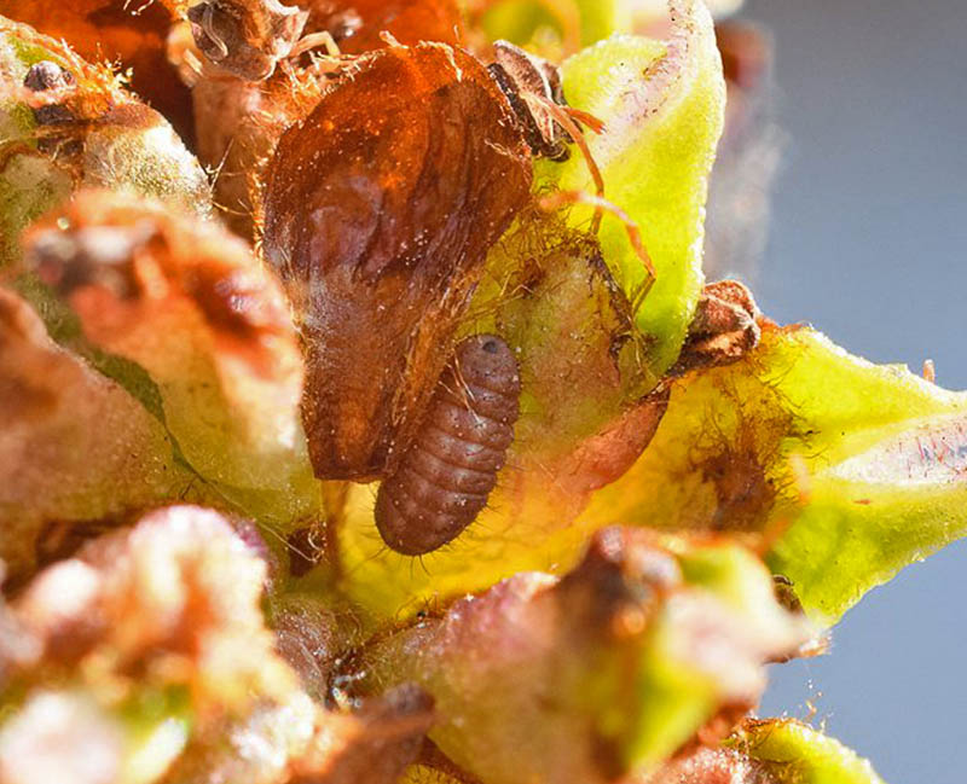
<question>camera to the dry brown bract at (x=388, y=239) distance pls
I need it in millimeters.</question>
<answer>53 mm</answer>
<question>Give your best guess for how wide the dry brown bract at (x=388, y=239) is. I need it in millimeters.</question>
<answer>6 mm</answer>
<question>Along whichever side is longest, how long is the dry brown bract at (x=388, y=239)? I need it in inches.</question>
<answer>0.4 in</answer>
